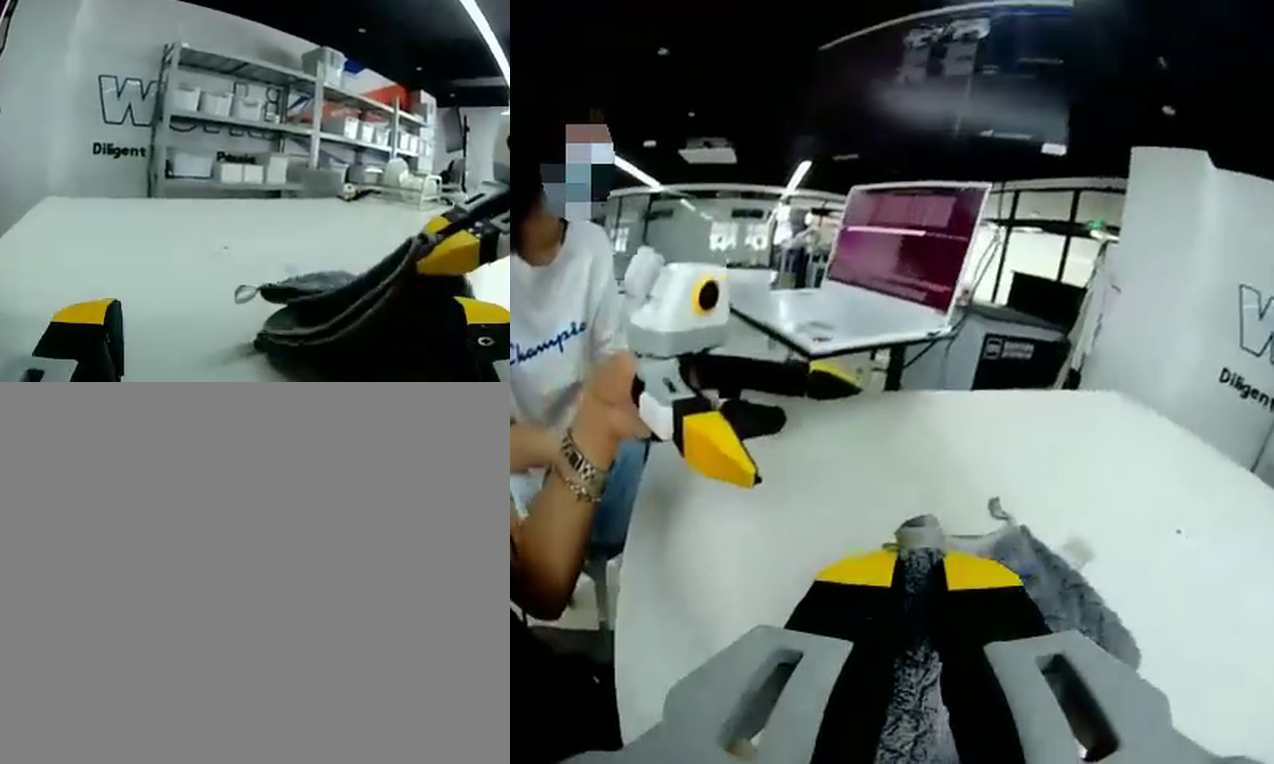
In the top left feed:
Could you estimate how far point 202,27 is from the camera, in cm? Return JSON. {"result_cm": 266.0}
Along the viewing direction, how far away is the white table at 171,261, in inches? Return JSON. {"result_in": 17.9}
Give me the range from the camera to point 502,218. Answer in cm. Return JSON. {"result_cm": 15.5}
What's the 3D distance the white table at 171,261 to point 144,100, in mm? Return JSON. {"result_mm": 2447}
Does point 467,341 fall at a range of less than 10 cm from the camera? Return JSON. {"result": true}
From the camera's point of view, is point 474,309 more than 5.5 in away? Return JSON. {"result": false}
